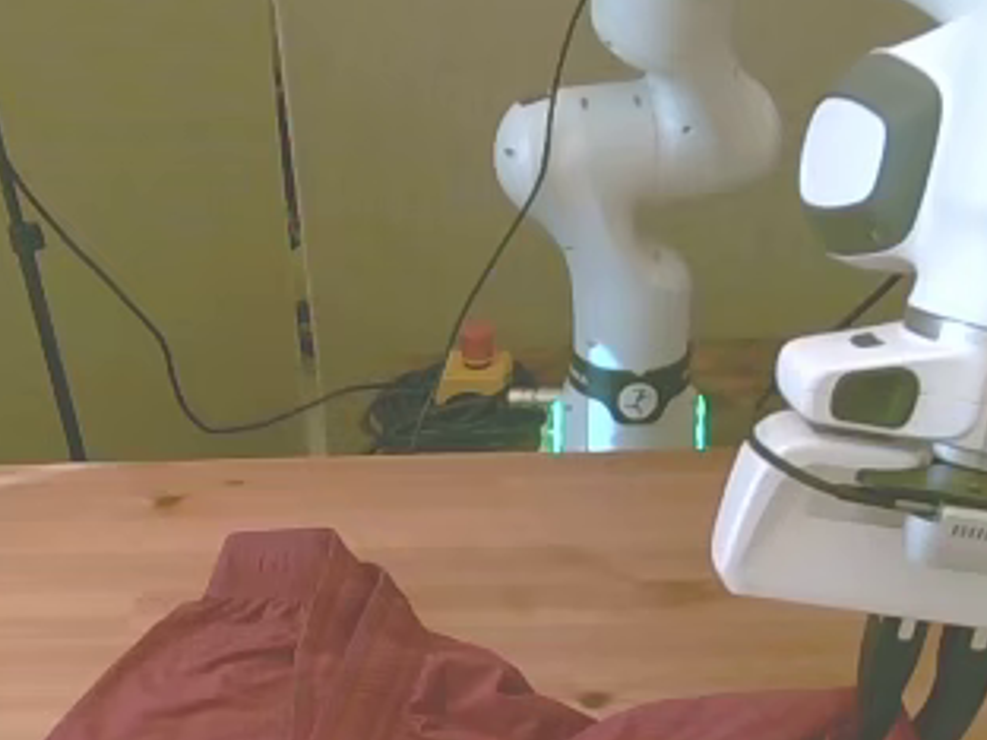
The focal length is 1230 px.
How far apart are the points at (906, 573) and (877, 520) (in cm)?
2.6
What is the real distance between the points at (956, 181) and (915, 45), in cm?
7.8
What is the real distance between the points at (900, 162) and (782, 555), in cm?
15.8
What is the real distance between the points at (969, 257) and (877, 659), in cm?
16.9
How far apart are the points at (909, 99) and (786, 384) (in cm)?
11.7
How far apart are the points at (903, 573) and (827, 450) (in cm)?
6.5
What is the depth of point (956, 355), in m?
0.45
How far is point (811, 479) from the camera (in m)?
0.49
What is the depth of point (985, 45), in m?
0.44
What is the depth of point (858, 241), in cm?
50.6
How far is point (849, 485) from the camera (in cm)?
49.0
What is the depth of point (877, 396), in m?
0.46
